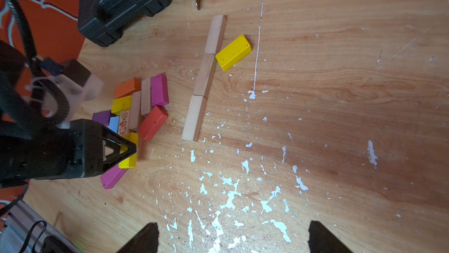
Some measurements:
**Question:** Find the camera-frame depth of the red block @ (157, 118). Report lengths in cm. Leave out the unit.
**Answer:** 32.1

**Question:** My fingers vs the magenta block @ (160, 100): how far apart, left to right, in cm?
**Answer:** 14.8 to the left

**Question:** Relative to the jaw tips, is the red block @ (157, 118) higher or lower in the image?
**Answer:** higher

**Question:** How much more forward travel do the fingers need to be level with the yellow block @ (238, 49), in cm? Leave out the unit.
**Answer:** 25.7

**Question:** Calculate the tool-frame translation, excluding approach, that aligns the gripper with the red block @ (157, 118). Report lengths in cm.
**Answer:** 15.0 to the left, 2.7 down

